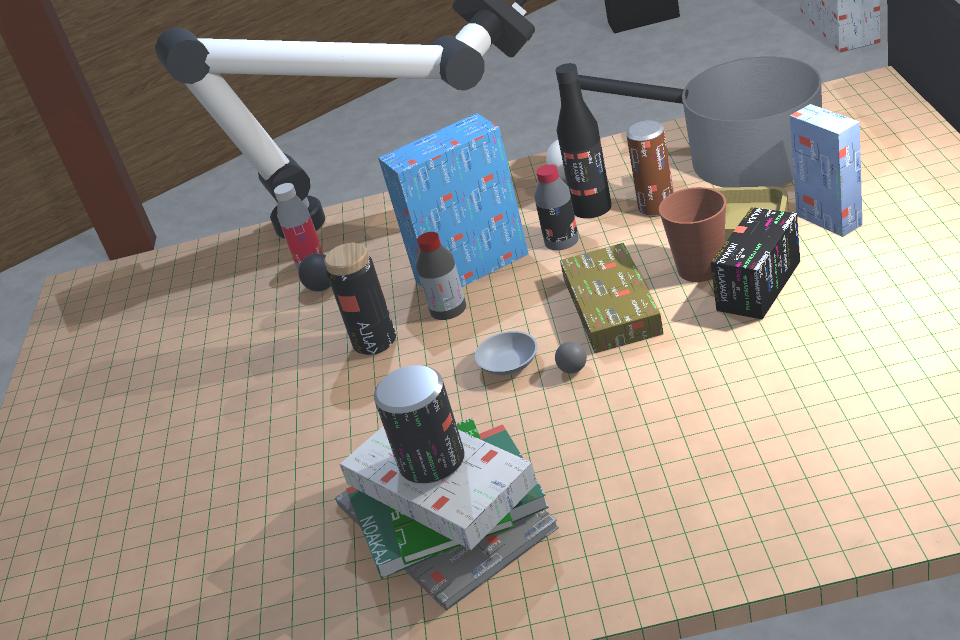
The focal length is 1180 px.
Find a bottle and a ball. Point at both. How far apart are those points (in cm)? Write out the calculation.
Bottle: at (296, 224), depth ≈ 176.0 cm
Ball: at (570, 357), depth ≈ 145.1 cm
Difference across the image ≈ 42.9 cm
Depth difference = 176.0 − 145.1 = 30.9 cm
Straight-line distance = √(difference across the image² + depth difference²) = √(42.9² + 30.9²) = 52.9 cm
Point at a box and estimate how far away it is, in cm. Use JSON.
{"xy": [449, 498], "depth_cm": 123.3}
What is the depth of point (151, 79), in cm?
383.4
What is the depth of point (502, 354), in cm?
153.2
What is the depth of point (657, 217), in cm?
171.9
